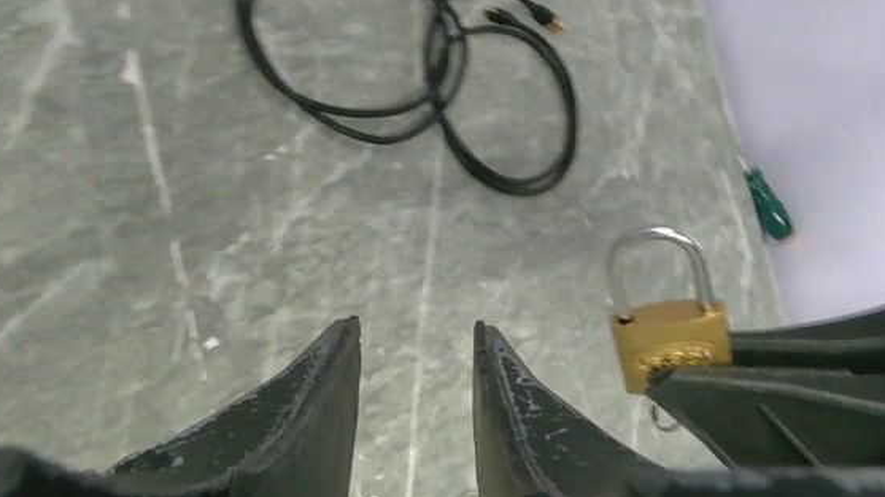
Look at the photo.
The brass padlock at (669, 334) lies roughly 10.9 cm from the fingertips.
